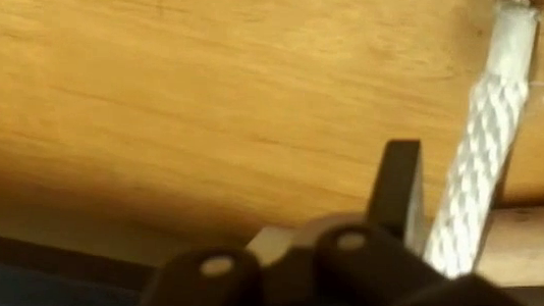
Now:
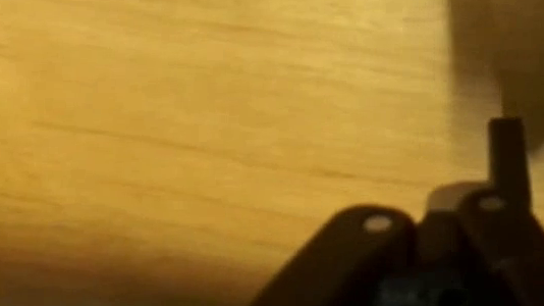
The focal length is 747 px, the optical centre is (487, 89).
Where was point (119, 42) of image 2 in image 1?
[128, 42]
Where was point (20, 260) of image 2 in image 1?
[26, 182]
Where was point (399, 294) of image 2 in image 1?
on the gripper
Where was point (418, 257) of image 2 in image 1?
on the gripper
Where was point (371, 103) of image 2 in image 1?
[293, 97]
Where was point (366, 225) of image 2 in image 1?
on the gripper
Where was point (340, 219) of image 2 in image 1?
on the gripper
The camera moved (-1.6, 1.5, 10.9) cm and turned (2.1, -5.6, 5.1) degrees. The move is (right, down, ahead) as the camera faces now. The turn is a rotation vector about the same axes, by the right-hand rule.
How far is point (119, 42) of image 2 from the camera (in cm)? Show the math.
In image 1: (128, 42)
Lens distortion: small
Corrected for the turn = (128, 42) rotated by (-2.1, 5.6, -5.1) degrees = (213, 98)
Shift in x = 213 - 119 = 94 px
Pixels from centre = 213 - 487 = -274 px
Depth = (focal length * move right - pixels from centre * move ahead) / shift = (747 * (-1.6) - (-274) * 10.9) / 94 = (-1195.2 - (-2986.6)) / 94 = 1791.4 / 94 = 19.1 cm
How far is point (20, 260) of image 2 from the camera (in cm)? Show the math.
In image 1: (26, 182)
Lens distortion: small
Corrected for the turn = (26, 182) rotated by (-2.1, 5.6, -5.1) degrees = (129, 240)
Shift in x = 129 - 20 = 109 px
Pixels from centre = 129 - 487 = -358 px
Depth = (focal length * move right - pixels from centre * move ahead) / shift = (747 * (-1.6) - (-358) * 10.9) / 109 = (-1195.2 - (-3902.2)) / 109 = 2707 / 109 = 24.8 cm
